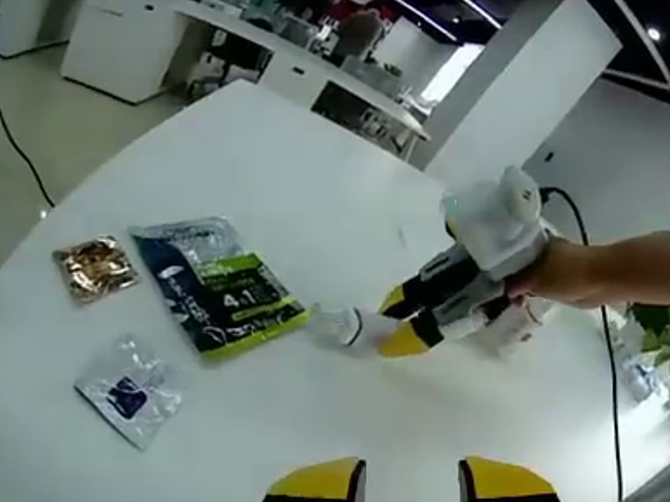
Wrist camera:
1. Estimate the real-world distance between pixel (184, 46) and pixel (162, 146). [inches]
99.5
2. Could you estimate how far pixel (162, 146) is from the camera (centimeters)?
43.5
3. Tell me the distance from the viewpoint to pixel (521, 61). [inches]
88.7
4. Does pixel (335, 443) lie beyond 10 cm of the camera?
Yes
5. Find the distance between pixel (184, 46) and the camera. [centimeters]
229.9
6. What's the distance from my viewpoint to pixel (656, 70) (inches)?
77.8
